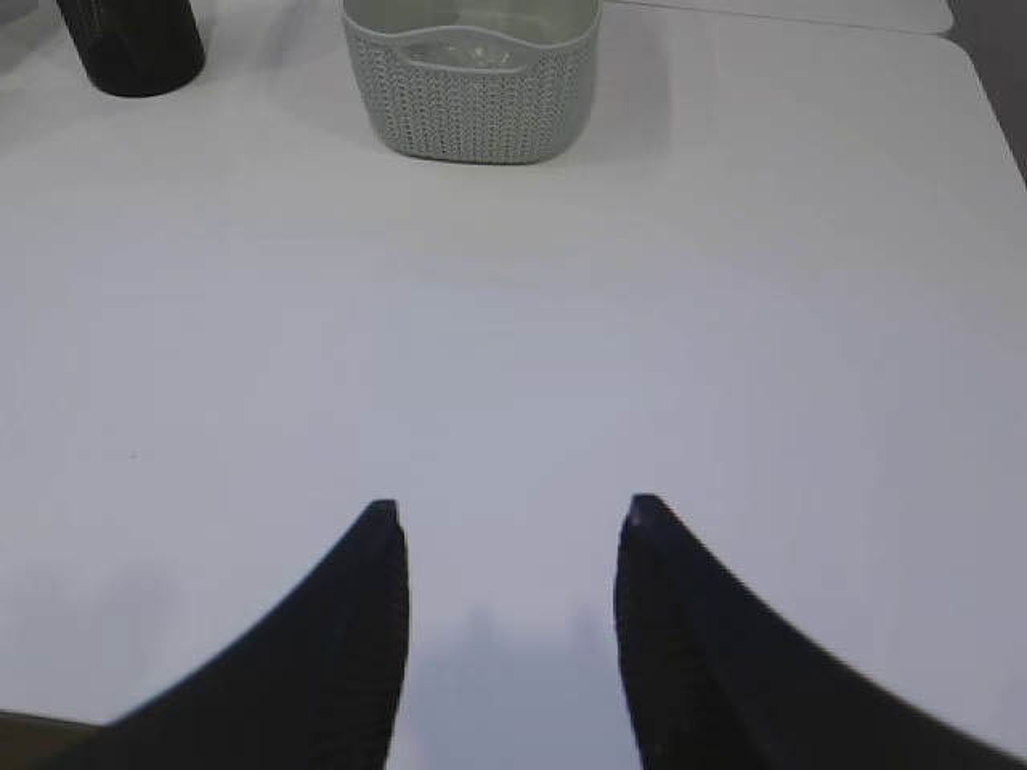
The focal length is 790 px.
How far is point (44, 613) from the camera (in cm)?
32.4
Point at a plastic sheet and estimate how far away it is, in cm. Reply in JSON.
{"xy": [467, 53], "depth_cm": 44.4}
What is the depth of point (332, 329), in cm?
42.1
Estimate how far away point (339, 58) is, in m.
0.573
